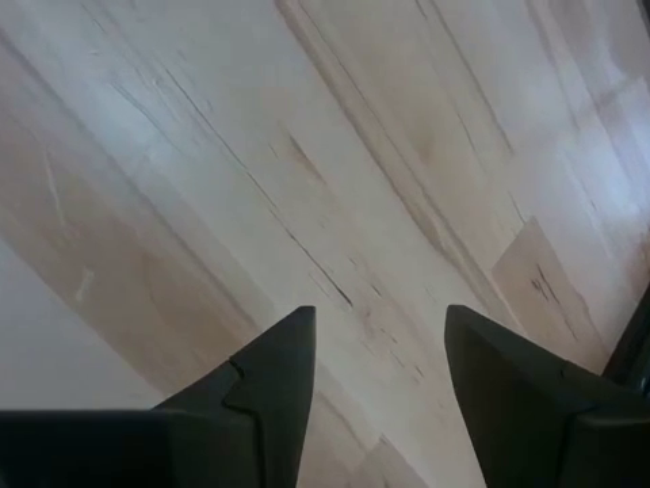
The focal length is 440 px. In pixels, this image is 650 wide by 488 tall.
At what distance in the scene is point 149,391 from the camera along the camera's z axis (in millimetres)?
134

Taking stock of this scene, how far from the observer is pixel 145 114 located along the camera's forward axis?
5.32 inches

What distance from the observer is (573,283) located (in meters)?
0.236

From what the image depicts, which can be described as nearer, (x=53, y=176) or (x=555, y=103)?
(x=53, y=176)

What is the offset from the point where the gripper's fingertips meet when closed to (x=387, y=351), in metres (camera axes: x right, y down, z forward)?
(0.011, 0.024, 0.067)

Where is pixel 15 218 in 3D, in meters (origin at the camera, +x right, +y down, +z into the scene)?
(-0.082, -0.007, 0.119)

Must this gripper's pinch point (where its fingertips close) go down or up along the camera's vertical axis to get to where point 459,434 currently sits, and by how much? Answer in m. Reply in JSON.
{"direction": "down", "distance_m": 0.065}

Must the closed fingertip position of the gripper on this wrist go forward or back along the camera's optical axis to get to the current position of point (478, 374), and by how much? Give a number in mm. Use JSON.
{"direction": "back", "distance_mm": 23}

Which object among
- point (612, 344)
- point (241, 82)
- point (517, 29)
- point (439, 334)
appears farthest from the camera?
point (612, 344)

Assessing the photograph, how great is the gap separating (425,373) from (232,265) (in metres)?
0.095

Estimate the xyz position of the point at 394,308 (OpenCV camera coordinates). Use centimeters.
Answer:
(2.8, 2.6, 17.8)

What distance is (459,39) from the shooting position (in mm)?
199

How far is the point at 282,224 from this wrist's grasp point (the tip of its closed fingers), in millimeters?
61

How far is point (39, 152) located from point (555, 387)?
0.134m

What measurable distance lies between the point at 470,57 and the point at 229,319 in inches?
6.25

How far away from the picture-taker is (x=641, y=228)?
10.74 inches

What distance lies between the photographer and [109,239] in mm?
130

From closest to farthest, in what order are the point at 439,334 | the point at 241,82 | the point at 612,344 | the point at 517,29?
the point at 241,82, the point at 439,334, the point at 517,29, the point at 612,344

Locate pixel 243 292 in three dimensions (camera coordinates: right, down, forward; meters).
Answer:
(-0.027, 0.016, 0.148)

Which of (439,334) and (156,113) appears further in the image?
(439,334)

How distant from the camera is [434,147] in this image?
190 millimetres

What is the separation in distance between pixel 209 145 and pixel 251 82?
0.090 ft

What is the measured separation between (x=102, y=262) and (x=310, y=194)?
71 mm

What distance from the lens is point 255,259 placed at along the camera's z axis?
15.0 centimetres

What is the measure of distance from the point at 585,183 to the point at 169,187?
223 mm

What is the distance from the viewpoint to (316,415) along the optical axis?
16.0cm

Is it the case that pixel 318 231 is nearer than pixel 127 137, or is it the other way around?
pixel 127 137
